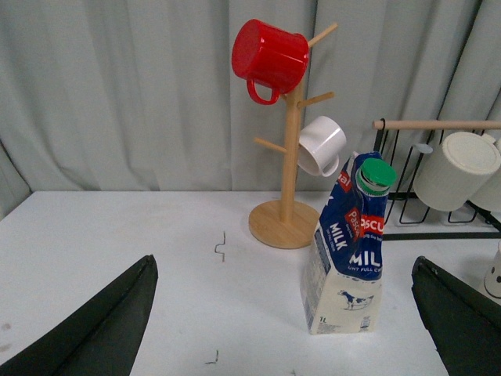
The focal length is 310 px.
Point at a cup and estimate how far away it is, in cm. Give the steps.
Location: (322, 139)
Opposite edges: (310, 174), (330, 118)
Apparent size = sqrt((330 - 310)**2 + (174 - 118)**2) = 59 px
Real size ~ 9.4 cm
Depth = focal length * real size / apparent size = 310 * 9.4 / 59 = 49.4 cm
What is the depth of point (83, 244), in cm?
50.4
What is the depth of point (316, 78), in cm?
48.6
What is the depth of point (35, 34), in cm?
45.4
